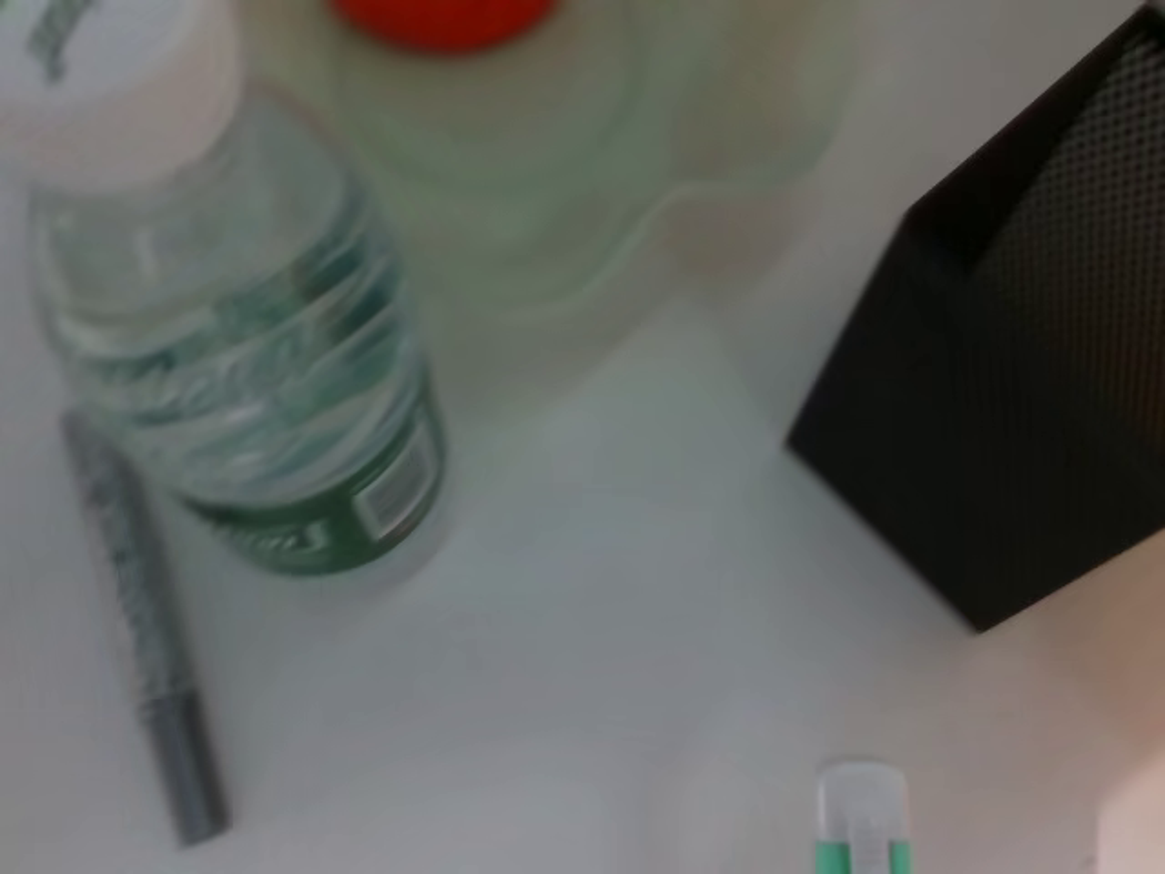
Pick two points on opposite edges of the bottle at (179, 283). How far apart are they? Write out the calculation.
Actual size ≈ 5.5 cm
Edge pixels: (40, 320), (384, 231)
Size in the image = √((384 − 40)² + (320 − 231)²) = 355 px
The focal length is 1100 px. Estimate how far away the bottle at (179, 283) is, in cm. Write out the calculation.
Depth = focal length × actual size / size in the image = 1100 × 5.5 / 355 = 17.0 cm
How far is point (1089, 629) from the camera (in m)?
0.279
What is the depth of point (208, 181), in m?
0.145
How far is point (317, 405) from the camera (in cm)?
18.4
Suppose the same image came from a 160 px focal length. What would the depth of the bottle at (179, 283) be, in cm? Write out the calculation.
Depth = focal length × actual size / size in the image = 160 × 5.5 / 355 = 2.5 cm
